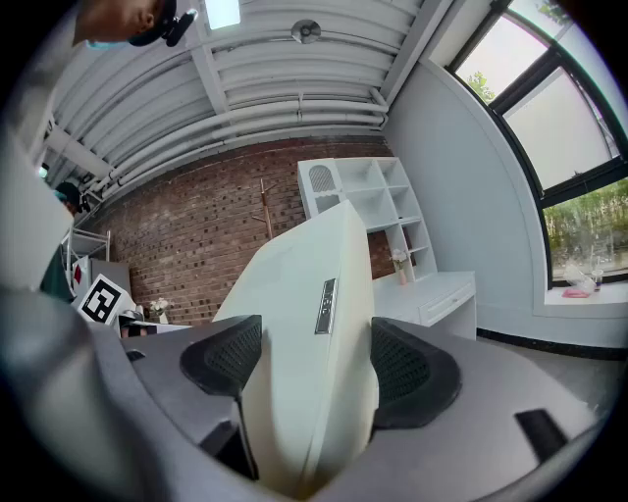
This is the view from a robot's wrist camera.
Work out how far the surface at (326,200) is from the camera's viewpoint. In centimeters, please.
Roughly 109.0 centimeters.
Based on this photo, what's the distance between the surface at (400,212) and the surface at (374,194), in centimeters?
Roughly 37.9 centimeters.
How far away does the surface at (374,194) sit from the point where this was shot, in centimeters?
Roughly 127.6 centimeters.
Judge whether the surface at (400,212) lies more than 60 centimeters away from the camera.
Yes.
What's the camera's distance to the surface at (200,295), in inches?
Roughly 46.2 inches.
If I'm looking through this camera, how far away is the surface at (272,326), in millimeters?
Roughly 100 millimeters.
